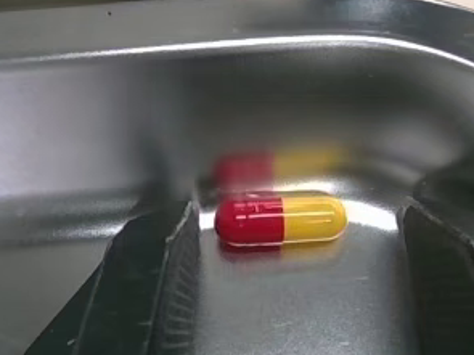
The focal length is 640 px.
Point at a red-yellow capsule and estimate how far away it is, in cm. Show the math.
Location: (251, 219)
Opposite edges: (215, 222), (345, 216)
Apparent span = √((345 − 215)² + (222 − 216)²) = 130 px
Real span ≈ 2.1 cm
Distance = focal length × real span ÷ apparent span = 640 × 2.1 ÷ 130 = 10.3 cm
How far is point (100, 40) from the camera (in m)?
0.094
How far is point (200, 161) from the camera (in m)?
0.105
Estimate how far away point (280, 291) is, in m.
0.100
